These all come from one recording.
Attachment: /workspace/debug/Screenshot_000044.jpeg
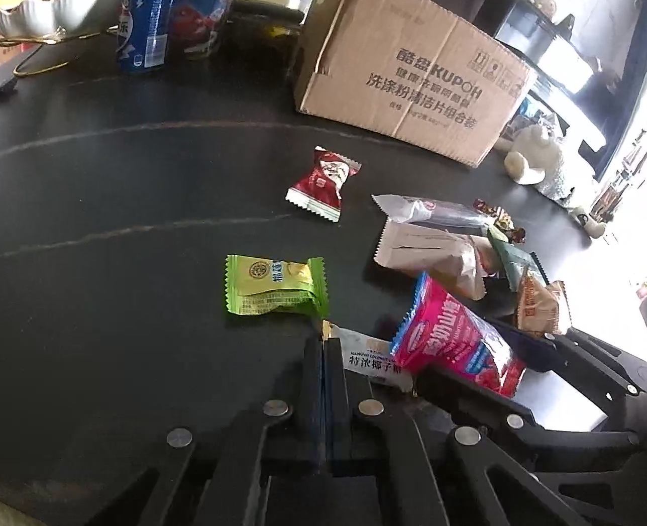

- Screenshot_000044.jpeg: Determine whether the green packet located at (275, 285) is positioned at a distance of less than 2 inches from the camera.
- no
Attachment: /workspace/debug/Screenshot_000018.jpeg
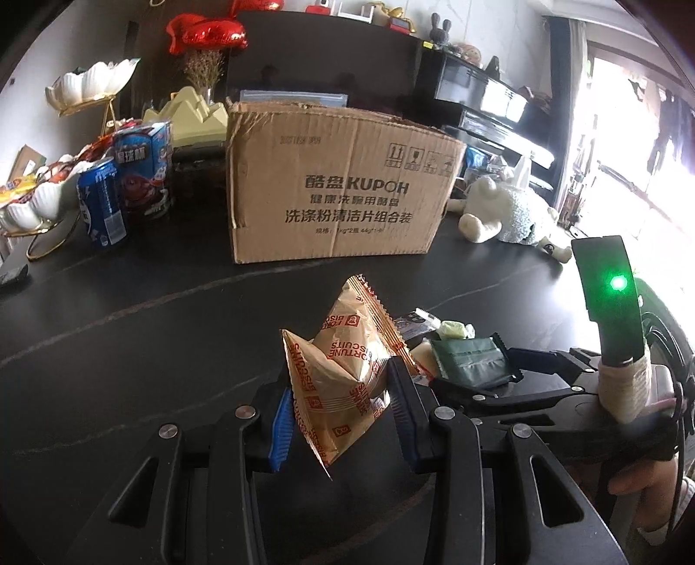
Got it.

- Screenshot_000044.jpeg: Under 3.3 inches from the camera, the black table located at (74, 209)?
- no
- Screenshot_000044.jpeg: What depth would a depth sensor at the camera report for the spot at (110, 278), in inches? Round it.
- 5 inches
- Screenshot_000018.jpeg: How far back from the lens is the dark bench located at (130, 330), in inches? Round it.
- 7 inches
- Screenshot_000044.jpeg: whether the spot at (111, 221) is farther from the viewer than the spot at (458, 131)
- no
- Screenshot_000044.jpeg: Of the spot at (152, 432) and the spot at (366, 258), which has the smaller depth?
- the spot at (152, 432)
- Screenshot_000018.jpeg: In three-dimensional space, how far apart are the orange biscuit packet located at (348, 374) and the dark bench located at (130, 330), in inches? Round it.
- 8 inches
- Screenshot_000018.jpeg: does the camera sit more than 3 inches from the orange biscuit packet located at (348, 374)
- yes
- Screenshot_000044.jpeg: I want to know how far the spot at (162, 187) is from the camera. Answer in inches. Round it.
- 6 inches
